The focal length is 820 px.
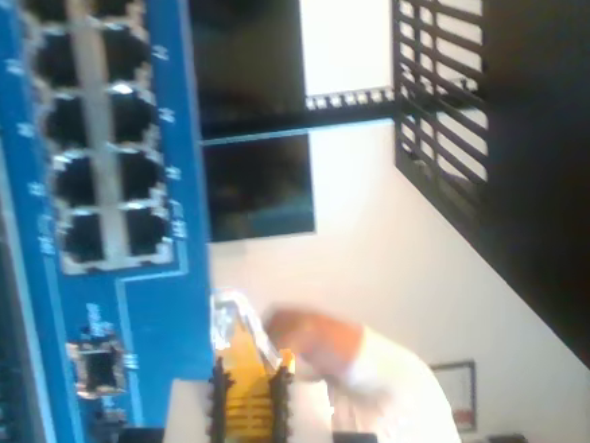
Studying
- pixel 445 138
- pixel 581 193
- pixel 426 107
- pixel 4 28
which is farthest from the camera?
pixel 426 107

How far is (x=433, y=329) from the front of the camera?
3.885 metres

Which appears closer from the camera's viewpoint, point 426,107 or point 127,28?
point 127,28

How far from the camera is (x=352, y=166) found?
3.285m

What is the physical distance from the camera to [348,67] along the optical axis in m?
2.861

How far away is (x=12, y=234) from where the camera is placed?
18.2cm

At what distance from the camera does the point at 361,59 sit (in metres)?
2.857

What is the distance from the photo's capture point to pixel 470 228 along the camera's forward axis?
1.561ft

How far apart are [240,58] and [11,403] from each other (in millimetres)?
812

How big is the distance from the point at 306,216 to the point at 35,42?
3150mm

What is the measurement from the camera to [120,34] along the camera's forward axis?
0.175 metres

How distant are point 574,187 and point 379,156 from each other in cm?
296.4

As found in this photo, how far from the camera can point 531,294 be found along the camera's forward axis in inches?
15.53

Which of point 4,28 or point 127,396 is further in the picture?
point 127,396

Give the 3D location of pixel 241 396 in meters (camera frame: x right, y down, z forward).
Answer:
(-0.009, 0.028, 0.132)

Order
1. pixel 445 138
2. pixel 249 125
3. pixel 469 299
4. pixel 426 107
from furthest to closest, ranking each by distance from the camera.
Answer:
1. pixel 469 299
2. pixel 249 125
3. pixel 426 107
4. pixel 445 138

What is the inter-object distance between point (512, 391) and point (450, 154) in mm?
3936

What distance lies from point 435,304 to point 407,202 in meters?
0.559

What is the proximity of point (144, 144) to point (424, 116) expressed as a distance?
38.7 centimetres

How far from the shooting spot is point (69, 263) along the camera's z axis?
7.53 inches

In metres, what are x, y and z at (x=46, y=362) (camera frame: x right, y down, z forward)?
(-0.060, 0.034, 0.197)

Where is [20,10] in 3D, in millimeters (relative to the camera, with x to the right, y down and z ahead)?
(-57, -44, 170)
